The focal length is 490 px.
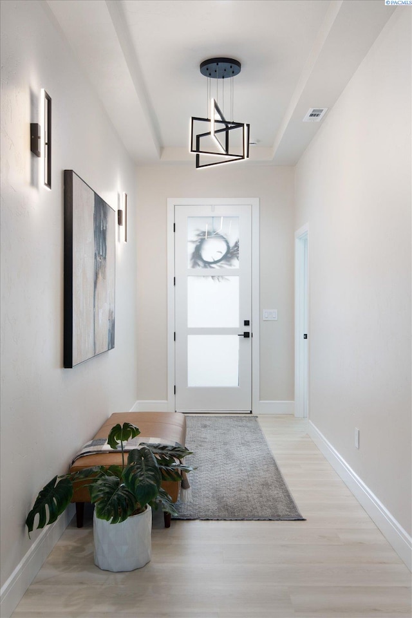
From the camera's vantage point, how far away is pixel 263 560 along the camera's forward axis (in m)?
2.34

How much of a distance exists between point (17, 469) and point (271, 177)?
4223mm

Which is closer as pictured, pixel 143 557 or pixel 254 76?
pixel 143 557

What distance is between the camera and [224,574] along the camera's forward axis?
2223mm

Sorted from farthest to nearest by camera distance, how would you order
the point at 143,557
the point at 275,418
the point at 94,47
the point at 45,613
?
the point at 275,418, the point at 94,47, the point at 143,557, the point at 45,613

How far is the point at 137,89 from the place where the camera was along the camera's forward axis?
11.2 ft

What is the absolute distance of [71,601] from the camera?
2.00 metres

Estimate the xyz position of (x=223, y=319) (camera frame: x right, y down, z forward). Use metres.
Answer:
(0.19, 0.12, 5.40)

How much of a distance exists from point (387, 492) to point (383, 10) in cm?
243

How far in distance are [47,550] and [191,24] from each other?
2917mm

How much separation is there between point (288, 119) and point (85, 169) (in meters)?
1.80

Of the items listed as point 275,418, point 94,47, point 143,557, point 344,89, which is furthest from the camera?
point 275,418

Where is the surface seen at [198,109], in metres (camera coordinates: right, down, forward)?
(-0.06, -1.68, 4.13)

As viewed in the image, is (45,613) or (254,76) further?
(254,76)

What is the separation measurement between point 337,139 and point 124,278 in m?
2.23

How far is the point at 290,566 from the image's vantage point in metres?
2.28

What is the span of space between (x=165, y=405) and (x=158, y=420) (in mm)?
1904

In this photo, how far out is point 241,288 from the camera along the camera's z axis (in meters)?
5.38

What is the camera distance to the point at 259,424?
16.3ft

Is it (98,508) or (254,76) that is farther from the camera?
(254,76)

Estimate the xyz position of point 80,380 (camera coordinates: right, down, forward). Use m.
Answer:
(-0.77, 0.43, 2.99)

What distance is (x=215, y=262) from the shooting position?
5.39 meters

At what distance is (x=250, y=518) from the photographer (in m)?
2.80
